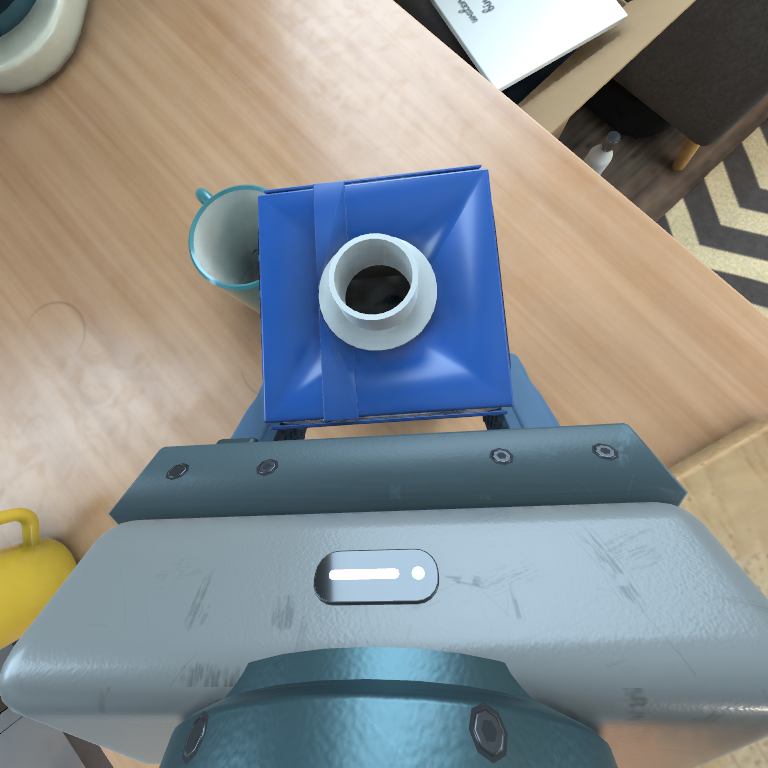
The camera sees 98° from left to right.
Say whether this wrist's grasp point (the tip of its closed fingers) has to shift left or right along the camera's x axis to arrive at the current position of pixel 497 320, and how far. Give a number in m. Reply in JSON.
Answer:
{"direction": "right", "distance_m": 0.026}

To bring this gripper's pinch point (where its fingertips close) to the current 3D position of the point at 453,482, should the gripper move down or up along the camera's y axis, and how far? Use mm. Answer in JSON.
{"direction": "down", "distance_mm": 36}

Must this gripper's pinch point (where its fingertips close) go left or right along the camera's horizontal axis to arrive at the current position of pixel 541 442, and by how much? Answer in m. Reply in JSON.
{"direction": "right", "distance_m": 0.030}

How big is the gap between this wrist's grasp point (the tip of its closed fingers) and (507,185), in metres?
0.26

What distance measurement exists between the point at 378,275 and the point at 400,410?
9.4 centimetres

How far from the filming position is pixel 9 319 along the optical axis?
35.1 centimetres

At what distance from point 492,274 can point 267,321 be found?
62 mm

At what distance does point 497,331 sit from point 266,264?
0.217 feet

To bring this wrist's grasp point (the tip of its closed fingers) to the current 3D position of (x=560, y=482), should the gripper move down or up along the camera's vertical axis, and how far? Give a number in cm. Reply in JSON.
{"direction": "down", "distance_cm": 3.6}

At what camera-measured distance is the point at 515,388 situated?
0.359 ft

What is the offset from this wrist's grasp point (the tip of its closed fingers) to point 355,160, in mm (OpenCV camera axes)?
(-33, -209, 175)

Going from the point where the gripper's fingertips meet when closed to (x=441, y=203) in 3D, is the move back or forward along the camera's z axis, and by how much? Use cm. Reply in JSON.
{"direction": "back", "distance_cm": 7.1}

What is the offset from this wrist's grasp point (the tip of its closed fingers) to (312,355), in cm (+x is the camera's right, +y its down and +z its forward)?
(-2.3, 0.9, -7.2)

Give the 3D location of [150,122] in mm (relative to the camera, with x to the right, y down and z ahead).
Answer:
(-252, -283, 362)

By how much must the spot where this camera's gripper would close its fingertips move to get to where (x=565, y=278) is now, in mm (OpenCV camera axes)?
(164, -80, 146)

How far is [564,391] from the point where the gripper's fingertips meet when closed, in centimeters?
20.9

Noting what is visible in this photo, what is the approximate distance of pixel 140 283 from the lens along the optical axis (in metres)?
0.34

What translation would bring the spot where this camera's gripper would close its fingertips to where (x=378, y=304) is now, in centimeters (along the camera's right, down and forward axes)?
(-0.6, -1.9, -1.0)

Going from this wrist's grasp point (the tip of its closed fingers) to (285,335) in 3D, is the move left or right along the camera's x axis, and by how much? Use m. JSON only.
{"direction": "left", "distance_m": 0.031}

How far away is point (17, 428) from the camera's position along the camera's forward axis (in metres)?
0.34
